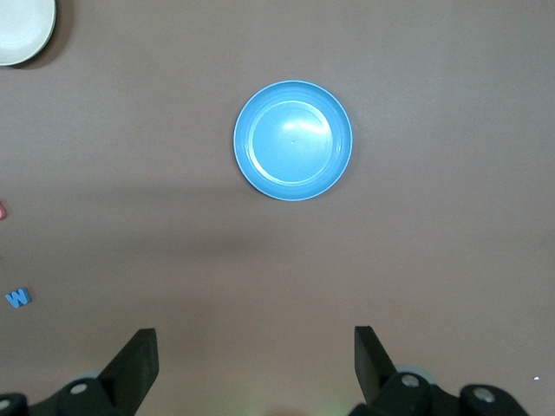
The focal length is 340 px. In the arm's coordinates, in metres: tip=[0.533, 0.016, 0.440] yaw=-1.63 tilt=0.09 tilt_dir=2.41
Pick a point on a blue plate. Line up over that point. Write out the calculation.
Blue plate: at (293, 133)
Spot straight below the gripper: (284, 198)
Offset right in the image ≈ 0.017 m
Offset up in the image ≈ 0.109 m
Image right, in the arm's axes = (cos(yaw), sin(yaw)) = (cos(-1.63), sin(-1.63)) = (-0.059, -0.998)
Image up, in the arm's axes = (-sin(yaw), cos(yaw)) = (0.998, -0.059)
Move = offset right · image right + offset up · image up = 0.017 · (-0.059, -0.998) + 0.109 · (0.998, -0.059) = (0.108, -0.023) m
New position = tip + move = (0.533, 0.016) + (0.108, -0.023) = (0.641, -0.007) m
Length of the move = √(0.108² + (-0.023)²) = 0.110 m
Lined up before the move (within 0.02 m)? 0.110 ≥ 0.02, so no
